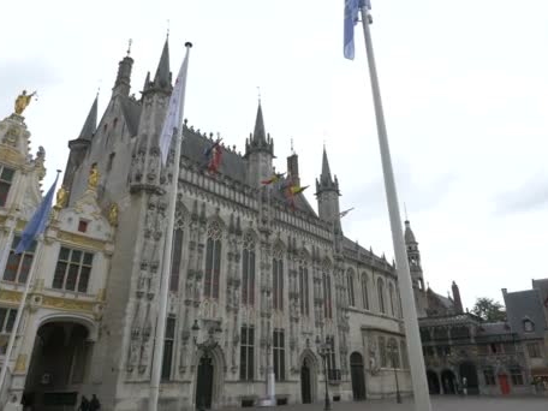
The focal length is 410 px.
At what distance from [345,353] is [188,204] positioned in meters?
20.6

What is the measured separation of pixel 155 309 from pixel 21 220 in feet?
29.5

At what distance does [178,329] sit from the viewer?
26236 millimetres

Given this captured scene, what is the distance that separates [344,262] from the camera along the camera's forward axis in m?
42.3

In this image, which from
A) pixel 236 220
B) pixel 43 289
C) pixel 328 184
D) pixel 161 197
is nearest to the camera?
pixel 43 289

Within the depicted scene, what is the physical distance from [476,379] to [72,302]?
160 ft

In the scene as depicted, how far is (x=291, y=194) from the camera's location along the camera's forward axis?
37.7 m

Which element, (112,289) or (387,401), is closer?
(112,289)

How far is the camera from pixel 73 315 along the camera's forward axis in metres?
23.6

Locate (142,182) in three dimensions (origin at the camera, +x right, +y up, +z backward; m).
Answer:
(-8.51, 1.51, -26.62)

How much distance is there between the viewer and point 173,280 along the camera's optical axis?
88.9 feet

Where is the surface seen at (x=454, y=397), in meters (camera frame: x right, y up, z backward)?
(19.62, -20.79, -44.53)

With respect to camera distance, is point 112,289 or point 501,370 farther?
point 501,370

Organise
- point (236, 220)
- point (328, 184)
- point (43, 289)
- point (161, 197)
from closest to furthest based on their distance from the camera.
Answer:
point (43, 289), point (161, 197), point (236, 220), point (328, 184)

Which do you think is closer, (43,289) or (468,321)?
(43,289)

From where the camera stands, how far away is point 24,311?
71.9ft

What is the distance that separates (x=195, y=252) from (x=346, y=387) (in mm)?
19705

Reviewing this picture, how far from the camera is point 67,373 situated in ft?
83.9

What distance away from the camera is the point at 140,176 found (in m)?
27.0

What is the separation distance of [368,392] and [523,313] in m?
25.9

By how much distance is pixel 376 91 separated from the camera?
12155 mm

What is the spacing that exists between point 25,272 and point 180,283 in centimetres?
893

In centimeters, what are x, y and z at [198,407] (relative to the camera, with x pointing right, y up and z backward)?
(-483, -1302, -2645)
